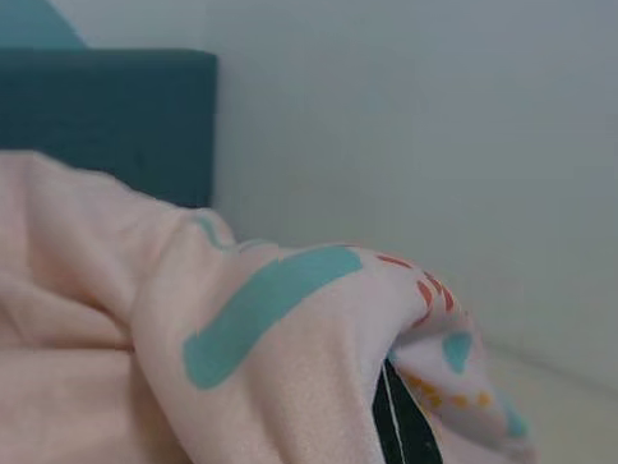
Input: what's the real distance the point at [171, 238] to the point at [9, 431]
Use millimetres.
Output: 49 mm
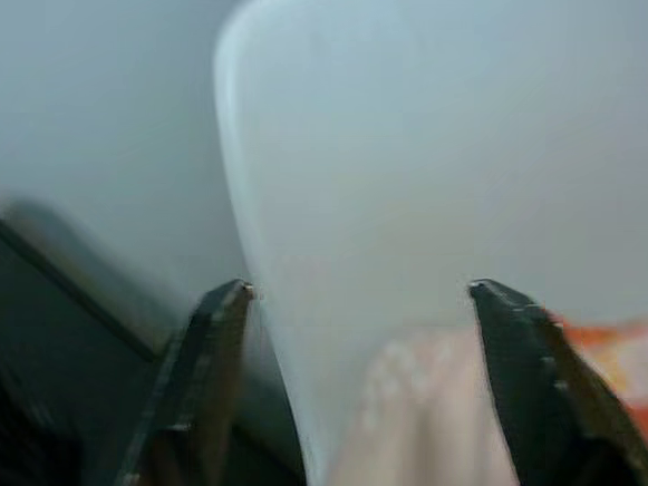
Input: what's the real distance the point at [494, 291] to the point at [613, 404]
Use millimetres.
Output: 35 mm
